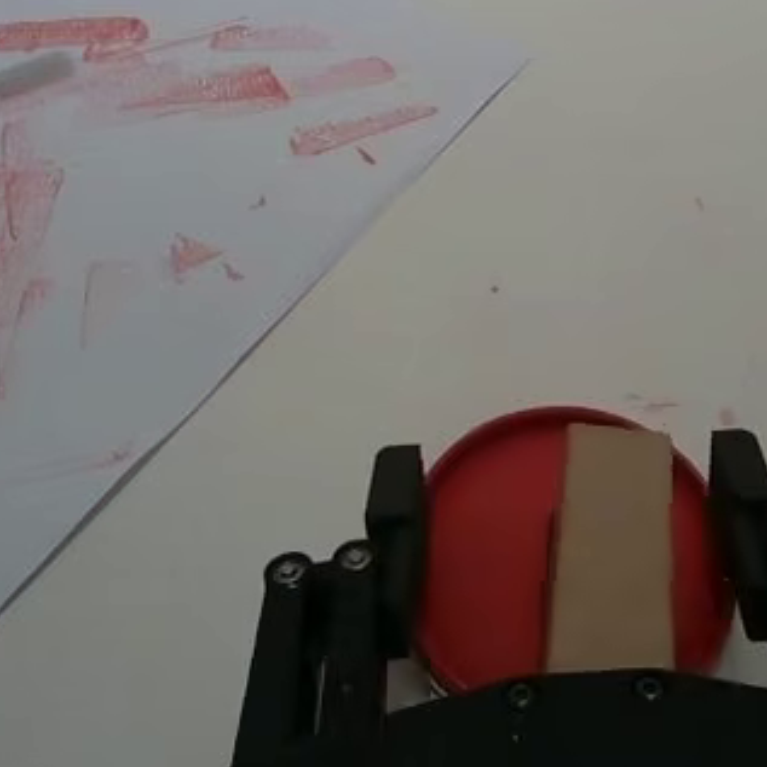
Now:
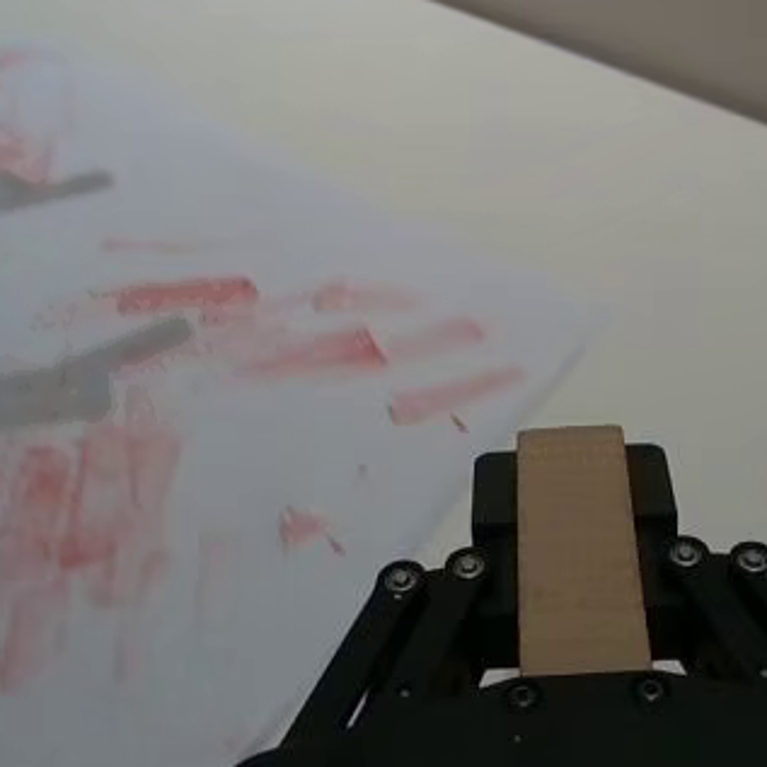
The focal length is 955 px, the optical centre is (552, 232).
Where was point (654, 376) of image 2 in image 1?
[578, 114]
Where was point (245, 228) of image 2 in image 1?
out of view
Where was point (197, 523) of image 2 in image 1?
[81, 253]
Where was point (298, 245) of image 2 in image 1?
out of view
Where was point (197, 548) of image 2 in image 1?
[81, 276]
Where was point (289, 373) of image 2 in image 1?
[182, 109]
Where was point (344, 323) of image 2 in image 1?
[243, 60]
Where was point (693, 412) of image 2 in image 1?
[618, 149]
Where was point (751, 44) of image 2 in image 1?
out of view
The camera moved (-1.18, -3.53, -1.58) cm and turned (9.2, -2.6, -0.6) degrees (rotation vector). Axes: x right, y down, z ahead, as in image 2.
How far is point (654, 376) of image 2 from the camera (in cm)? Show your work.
In image 1: (578, 114)
Lens distortion: small
Corrected for the turn = (578, 114) rotated by (-9.2, 2.6, 0.6) degrees = (622, 268)
Parallax in y = 268 - 376 = -108 px
Pixels from centre = 268 - 232 = 36 px
Depth = (focal length * move down - pixels from centre * move ahead) / parallax = (955 * (-3.53) - 36 * (-1.58)) / (-108) = (-3371.15 - (-56.88)) / (-108) = -3314.27 / (-108) = 30.7 cm
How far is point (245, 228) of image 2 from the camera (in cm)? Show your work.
In image 1: out of view, so can't triangulate
Depth by eye ~ 33.6 cm
